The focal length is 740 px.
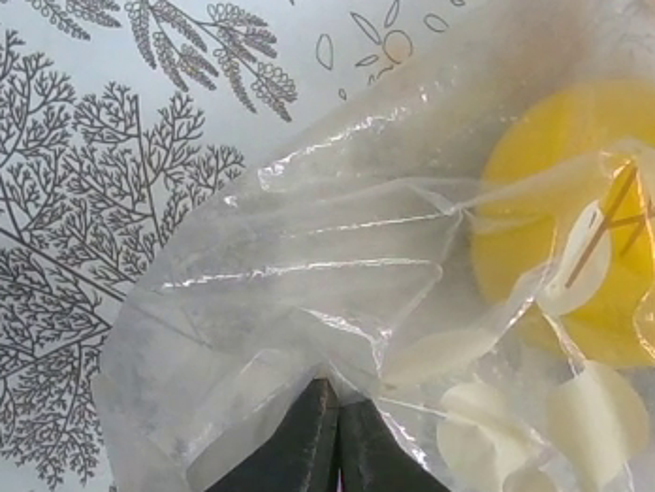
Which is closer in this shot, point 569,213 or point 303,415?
point 303,415

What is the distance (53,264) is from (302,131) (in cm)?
7.3

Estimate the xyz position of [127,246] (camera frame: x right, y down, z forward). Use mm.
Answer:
(-51, 0, 188)

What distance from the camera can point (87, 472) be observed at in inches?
7.63

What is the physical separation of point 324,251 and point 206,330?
1.39 inches

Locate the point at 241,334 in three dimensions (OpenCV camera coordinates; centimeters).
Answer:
(-2.1, 2.1, 17.7)

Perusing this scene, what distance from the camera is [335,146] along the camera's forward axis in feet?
0.67

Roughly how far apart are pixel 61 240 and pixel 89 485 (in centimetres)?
6.7

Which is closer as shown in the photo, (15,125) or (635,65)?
(15,125)

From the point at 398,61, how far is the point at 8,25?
10.1cm

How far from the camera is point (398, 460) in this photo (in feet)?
0.33

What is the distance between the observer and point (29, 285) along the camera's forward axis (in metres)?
0.18

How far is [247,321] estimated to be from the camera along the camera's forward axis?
17.8cm

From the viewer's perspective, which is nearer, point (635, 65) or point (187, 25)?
point (187, 25)

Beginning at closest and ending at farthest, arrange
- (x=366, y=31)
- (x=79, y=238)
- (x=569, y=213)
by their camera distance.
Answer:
(x=569, y=213) → (x=79, y=238) → (x=366, y=31)

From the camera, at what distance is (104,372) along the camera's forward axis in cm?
19.0

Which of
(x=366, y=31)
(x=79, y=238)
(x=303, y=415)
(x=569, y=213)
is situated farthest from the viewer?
(x=366, y=31)

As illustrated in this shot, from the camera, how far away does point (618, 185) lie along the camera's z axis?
160 mm

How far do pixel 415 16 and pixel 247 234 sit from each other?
0.08 m

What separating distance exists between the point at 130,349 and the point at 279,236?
4.8 centimetres

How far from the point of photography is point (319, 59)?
0.20 metres

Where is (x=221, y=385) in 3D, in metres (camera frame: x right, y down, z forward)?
(-0.025, 0.033, 0.173)

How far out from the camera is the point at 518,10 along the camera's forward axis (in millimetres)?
221
